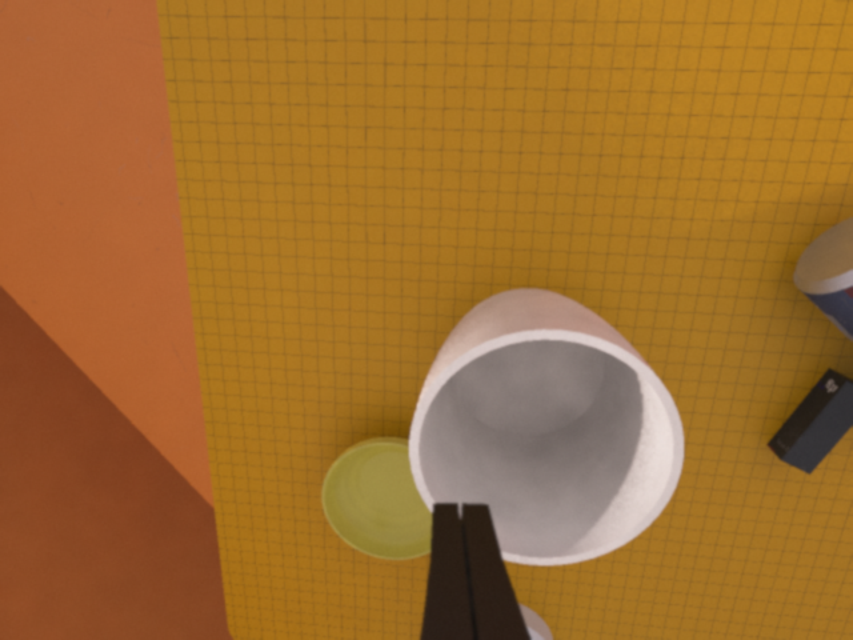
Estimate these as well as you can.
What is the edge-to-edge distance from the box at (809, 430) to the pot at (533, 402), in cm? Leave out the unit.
10.2

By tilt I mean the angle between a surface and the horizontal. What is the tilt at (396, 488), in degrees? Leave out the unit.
0

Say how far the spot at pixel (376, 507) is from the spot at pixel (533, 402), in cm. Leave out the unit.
13.2

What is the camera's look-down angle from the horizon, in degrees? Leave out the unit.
70

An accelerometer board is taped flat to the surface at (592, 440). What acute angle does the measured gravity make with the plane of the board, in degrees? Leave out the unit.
9

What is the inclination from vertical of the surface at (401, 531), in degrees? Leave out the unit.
52

